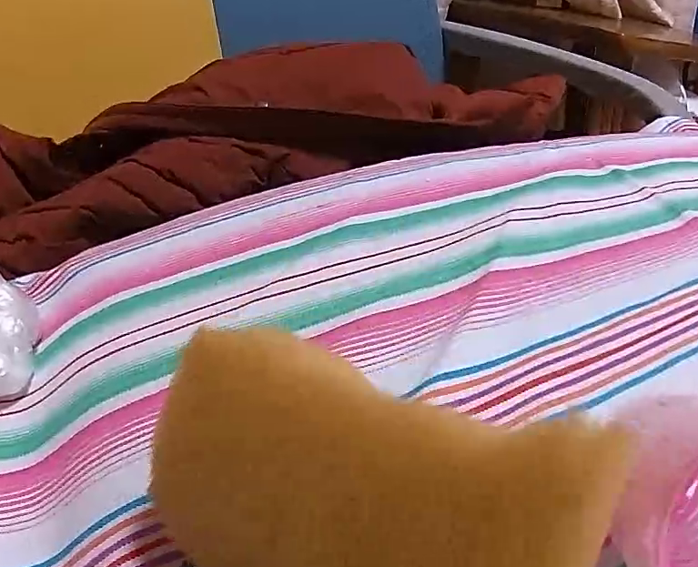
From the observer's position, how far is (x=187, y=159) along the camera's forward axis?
38.2 centimetres

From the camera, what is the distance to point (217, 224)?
0.27 metres

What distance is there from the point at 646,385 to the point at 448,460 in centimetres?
12.5

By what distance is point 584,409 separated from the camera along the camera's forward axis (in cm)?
15.8

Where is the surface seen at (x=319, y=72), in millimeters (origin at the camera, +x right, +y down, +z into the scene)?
(-25, -173, 434)

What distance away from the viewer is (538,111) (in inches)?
19.66

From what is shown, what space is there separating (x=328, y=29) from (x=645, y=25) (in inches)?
27.71

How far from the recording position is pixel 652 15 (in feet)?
3.58

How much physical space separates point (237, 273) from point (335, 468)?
0.16 m

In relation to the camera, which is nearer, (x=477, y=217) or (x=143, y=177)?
(x=477, y=217)

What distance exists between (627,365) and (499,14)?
3.413 feet

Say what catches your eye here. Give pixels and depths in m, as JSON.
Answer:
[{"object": "striped cloth", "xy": [484, 254], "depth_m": 0.233}]

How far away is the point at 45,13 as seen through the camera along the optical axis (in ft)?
2.03

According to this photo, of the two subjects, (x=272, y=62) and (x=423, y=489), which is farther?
(x=272, y=62)

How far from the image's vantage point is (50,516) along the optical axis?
0.14 m

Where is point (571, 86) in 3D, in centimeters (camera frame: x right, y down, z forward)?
(29.4, -28.5, 70.0)

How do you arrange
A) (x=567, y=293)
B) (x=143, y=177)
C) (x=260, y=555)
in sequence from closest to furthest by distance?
(x=260, y=555)
(x=567, y=293)
(x=143, y=177)

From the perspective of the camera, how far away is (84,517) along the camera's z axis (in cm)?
13.6
